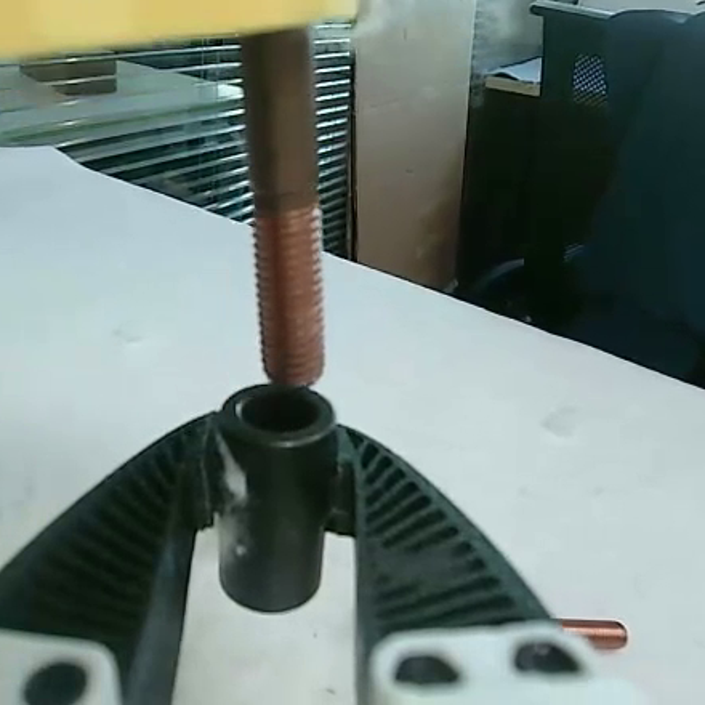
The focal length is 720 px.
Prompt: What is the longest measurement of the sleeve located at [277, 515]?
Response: 41 millimeters.

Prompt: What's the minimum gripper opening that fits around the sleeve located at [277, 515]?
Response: 22 millimeters.

